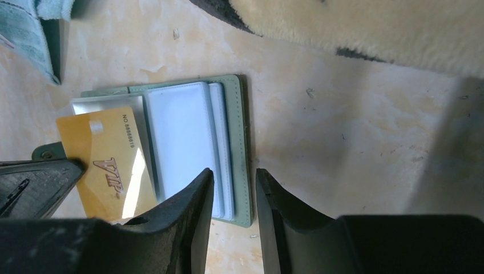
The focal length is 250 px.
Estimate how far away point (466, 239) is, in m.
0.032
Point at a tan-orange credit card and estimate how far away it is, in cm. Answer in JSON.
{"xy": [100, 138], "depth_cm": 17.9}
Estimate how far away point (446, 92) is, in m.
0.111
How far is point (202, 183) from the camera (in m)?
0.115
